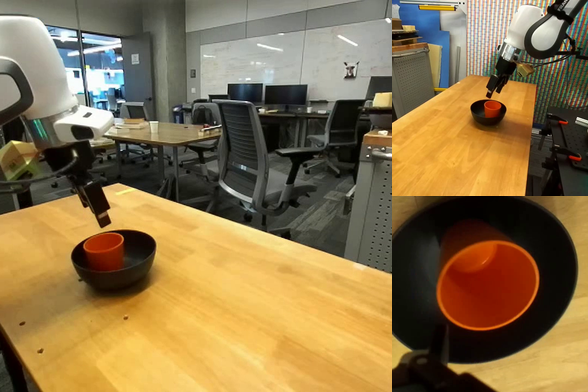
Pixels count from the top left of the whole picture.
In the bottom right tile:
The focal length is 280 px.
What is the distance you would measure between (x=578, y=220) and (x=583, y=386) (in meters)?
0.284

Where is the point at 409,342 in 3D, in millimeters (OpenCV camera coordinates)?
(-75, 45, 253)

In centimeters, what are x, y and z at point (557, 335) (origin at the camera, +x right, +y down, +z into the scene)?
(8.8, 5.4, 36.9)

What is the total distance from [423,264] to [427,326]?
6.2 cm

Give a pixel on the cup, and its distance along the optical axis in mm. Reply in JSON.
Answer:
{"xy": [490, 286], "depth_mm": 252}

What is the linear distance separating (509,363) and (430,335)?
0.150m

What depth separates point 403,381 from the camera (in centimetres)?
10.8

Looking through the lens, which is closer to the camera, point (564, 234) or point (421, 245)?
point (564, 234)

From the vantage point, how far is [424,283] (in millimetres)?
279

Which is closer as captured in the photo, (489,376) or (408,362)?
(408,362)

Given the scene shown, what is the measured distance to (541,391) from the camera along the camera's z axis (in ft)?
1.433

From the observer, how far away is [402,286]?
0.827ft

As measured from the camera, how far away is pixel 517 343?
0.281m

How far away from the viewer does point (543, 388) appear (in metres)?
0.433

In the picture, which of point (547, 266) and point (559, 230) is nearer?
point (559, 230)

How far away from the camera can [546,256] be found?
0.254 meters

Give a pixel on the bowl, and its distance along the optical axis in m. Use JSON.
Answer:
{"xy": [404, 283], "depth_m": 0.256}

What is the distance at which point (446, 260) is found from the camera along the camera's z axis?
18.8cm

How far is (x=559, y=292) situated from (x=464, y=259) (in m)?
0.094
